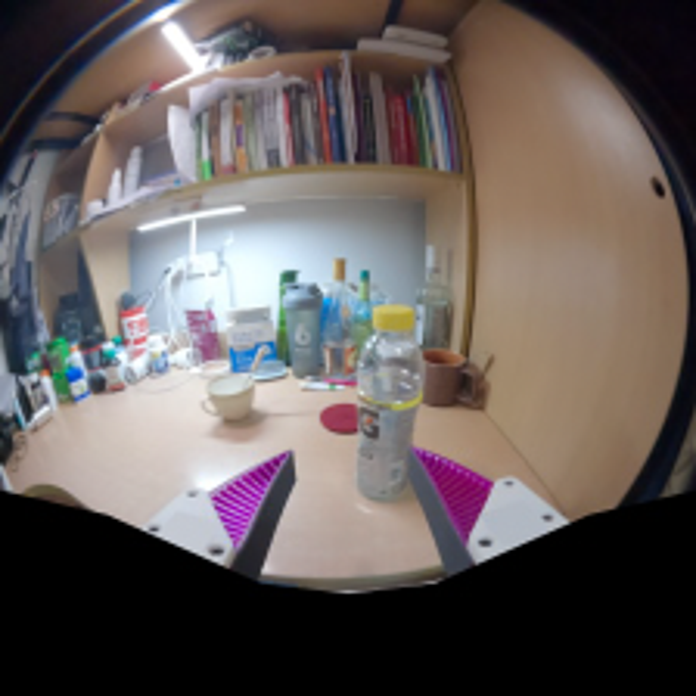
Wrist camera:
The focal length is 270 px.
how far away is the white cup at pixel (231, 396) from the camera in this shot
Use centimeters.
About 43 centimeters from the camera.
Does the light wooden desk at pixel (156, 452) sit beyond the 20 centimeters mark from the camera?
yes
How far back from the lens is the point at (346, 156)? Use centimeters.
It's about 44 centimeters away.
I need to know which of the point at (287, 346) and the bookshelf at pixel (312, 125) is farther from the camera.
That's the point at (287, 346).
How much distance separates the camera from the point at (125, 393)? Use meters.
0.52 meters.
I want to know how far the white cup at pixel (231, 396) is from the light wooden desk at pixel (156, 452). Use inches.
roughly 7 inches
